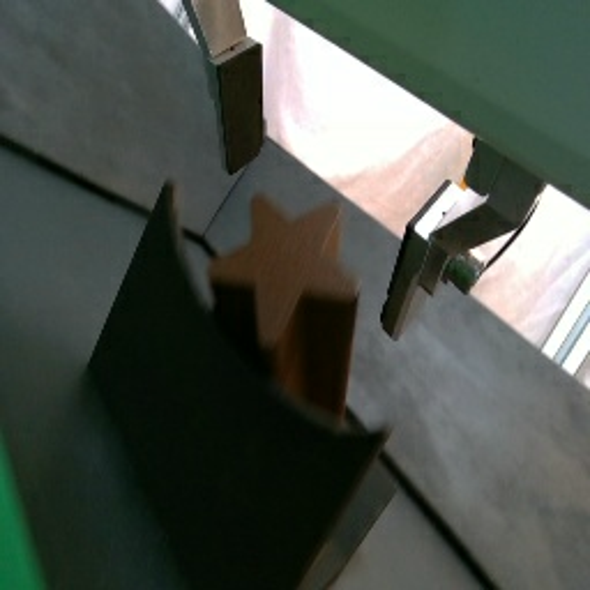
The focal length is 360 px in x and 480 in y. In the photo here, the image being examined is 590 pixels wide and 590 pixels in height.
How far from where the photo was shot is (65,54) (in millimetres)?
327

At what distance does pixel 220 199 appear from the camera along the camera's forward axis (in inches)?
19.43

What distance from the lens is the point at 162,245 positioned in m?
0.151

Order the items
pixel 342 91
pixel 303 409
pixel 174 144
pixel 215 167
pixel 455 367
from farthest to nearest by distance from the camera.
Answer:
1. pixel 342 91
2. pixel 215 167
3. pixel 174 144
4. pixel 455 367
5. pixel 303 409

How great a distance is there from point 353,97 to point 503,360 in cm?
42.6

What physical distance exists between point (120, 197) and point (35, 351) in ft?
0.788

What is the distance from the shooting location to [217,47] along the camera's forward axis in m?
0.133

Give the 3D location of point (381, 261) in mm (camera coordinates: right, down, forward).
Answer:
(114, -33, 440)

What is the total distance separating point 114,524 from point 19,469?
0.031 m

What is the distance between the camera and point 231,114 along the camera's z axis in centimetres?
14.0

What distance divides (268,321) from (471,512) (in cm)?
25.6

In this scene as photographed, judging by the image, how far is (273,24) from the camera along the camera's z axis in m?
0.751

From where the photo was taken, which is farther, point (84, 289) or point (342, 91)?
point (342, 91)

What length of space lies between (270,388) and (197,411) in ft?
0.107

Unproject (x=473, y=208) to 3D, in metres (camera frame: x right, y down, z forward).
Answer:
(0.050, -0.018, 0.096)

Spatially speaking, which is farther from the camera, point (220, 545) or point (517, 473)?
point (517, 473)

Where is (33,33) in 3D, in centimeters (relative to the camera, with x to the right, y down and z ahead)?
(-21.7, -16.9, 30.5)

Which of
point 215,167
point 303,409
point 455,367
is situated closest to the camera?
point 303,409

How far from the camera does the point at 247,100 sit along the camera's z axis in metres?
0.142

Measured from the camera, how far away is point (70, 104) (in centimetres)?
32.6

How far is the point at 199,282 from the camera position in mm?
358

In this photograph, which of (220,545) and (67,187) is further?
(67,187)

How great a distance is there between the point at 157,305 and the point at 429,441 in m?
0.263
